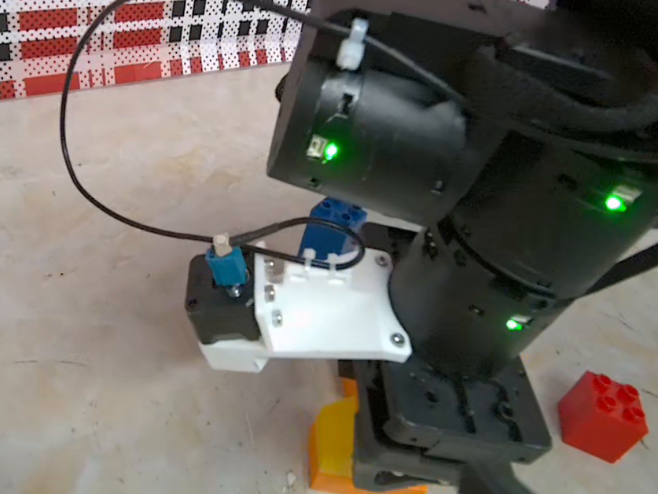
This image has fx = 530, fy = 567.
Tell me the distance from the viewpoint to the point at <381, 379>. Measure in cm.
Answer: 24.6 centimeters
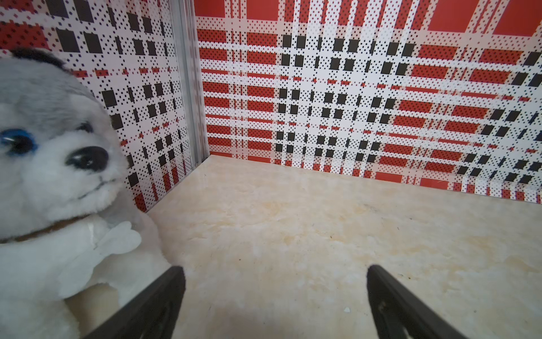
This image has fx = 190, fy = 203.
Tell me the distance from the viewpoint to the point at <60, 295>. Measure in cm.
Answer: 12.7 centimeters
